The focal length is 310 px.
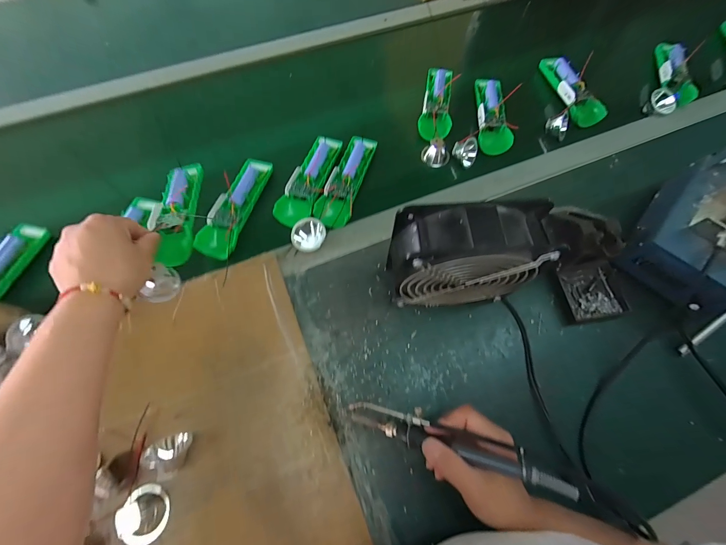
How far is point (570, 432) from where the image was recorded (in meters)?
0.328

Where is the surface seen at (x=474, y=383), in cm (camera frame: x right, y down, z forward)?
(12.9, 12.8, 35.7)

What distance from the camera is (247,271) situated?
0.395 m

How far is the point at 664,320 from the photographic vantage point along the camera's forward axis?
0.353 metres

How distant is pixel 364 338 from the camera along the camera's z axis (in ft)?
1.234

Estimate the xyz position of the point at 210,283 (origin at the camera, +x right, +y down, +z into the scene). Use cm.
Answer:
(-19.1, 1.3, 38.7)

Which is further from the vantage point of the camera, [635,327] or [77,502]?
[635,327]

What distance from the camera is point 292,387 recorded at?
346mm

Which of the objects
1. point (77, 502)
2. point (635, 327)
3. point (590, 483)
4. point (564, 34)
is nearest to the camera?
point (77, 502)

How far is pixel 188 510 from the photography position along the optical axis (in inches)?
11.84

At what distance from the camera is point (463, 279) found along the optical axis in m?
0.313

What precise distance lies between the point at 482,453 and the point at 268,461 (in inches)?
8.30

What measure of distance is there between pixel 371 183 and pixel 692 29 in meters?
0.596

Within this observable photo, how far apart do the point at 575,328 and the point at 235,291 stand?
0.420m

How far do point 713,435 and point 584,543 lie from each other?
0.234m

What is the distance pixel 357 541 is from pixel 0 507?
0.261 meters

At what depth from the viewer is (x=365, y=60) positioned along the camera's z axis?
0.546 m

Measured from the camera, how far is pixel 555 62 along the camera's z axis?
0.478 metres

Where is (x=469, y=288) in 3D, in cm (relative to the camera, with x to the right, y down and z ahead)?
(11.4, 1.7, 33.2)

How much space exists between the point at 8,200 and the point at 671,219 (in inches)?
42.25

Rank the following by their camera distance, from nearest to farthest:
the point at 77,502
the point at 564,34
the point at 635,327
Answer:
the point at 77,502
the point at 635,327
the point at 564,34

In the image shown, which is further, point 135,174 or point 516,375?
point 135,174

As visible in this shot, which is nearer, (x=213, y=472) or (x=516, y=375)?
(x=213, y=472)
